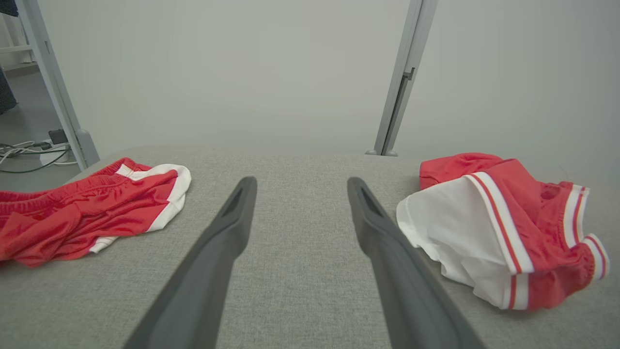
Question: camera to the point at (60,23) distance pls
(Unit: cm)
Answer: 59.5cm

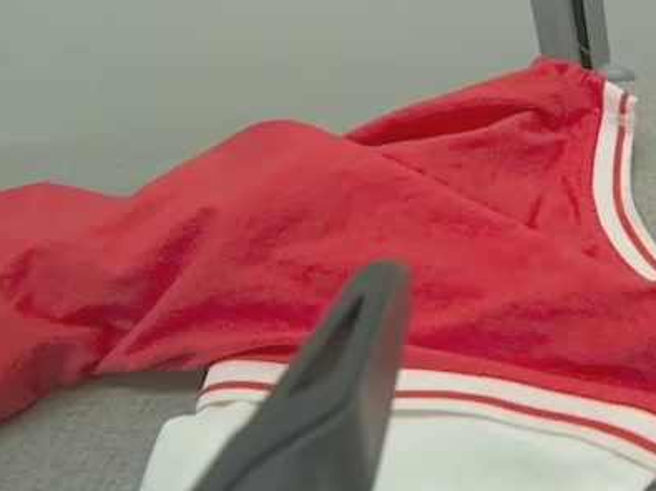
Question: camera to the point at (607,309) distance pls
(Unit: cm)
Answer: 22.9cm

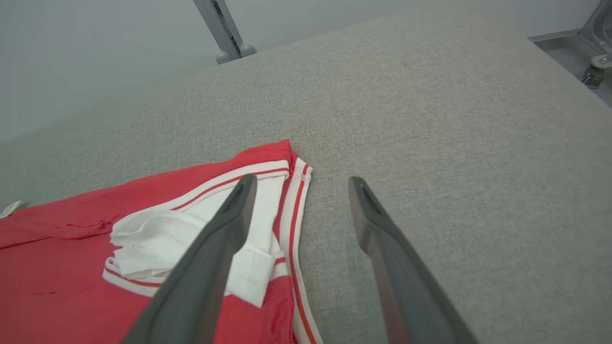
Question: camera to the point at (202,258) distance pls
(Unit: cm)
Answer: 6.7cm

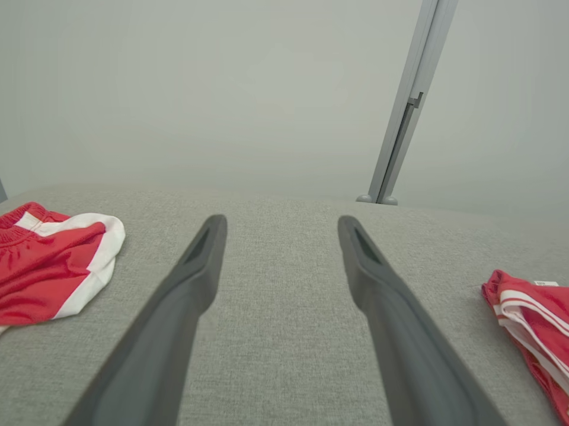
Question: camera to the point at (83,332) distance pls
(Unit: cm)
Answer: 20.7cm

